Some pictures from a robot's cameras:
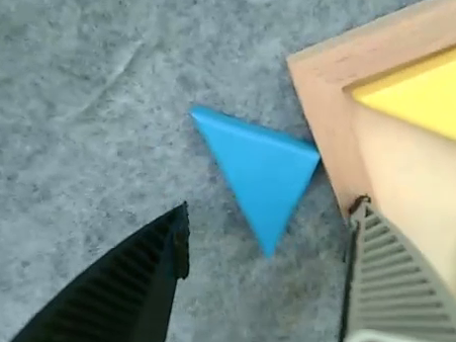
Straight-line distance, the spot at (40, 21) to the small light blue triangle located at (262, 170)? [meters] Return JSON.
{"estimate_m": 0.07}
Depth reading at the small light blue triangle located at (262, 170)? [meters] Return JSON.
{"estimate_m": 0.12}
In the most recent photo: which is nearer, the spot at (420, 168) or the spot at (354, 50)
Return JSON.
{"estimate": "spot at (354, 50)"}
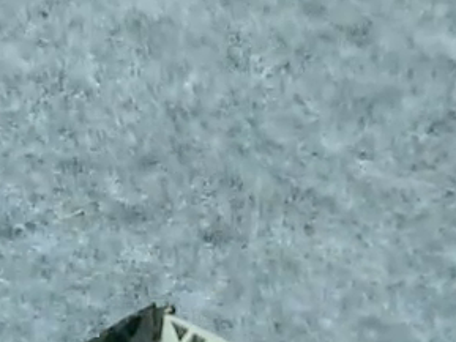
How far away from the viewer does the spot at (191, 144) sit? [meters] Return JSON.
{"estimate_m": 0.14}
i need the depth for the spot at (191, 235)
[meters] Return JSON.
{"estimate_m": 0.14}
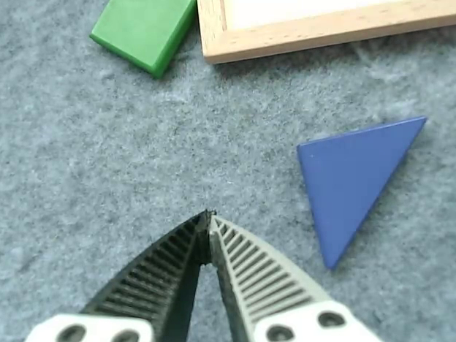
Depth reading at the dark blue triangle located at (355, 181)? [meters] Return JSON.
{"estimate_m": 0.12}
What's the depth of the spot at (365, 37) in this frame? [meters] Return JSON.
{"estimate_m": 0.12}
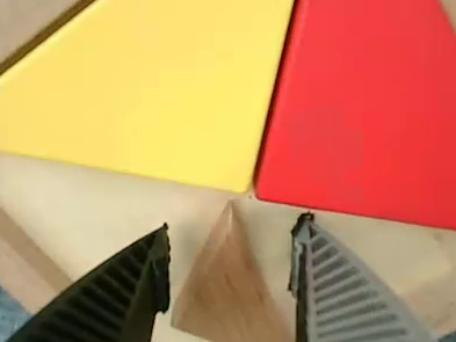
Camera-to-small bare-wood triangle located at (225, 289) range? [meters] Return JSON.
{"estimate_m": 0.12}
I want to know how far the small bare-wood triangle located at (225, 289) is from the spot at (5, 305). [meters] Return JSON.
{"estimate_m": 0.06}
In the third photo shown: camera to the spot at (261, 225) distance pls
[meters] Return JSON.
{"estimate_m": 0.13}
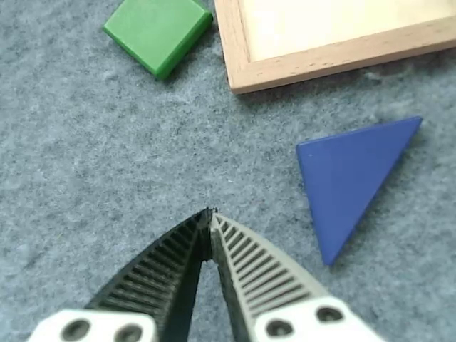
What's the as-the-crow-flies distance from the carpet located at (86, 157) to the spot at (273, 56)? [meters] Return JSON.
{"estimate_m": 0.09}
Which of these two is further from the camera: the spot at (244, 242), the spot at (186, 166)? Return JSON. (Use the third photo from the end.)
{"estimate": "spot at (186, 166)"}
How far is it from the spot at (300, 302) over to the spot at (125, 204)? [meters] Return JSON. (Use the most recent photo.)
{"estimate_m": 0.09}
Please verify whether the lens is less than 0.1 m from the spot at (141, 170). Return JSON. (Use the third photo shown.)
{"estimate": false}
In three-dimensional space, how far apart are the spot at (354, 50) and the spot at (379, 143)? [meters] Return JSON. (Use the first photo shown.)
{"estimate_m": 0.03}
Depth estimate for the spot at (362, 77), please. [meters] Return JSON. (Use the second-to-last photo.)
{"estimate_m": 0.10}
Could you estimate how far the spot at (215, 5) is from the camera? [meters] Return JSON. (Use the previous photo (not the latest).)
{"estimate_m": 0.10}
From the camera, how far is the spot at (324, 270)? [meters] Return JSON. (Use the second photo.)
{"estimate_m": 0.13}
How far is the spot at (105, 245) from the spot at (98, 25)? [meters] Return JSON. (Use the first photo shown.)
{"estimate_m": 0.06}
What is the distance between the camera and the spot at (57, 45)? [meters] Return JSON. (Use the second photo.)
{"estimate_m": 0.15}
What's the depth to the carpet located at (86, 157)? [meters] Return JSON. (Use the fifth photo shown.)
{"estimate_m": 0.15}
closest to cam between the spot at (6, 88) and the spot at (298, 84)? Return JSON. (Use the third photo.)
{"estimate": "spot at (298, 84)"}
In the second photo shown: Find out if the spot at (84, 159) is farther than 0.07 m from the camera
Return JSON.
{"estimate": true}
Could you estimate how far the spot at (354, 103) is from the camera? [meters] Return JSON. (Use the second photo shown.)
{"estimate_m": 0.14}
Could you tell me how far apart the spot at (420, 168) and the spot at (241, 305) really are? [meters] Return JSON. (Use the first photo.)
{"estimate_m": 0.07}
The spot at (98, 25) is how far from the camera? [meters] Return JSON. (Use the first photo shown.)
{"estimate_m": 0.11}
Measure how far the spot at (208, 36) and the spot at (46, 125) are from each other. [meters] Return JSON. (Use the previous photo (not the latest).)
{"estimate_m": 0.04}
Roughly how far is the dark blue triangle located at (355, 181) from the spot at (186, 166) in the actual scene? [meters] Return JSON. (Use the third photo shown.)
{"estimate_m": 0.07}
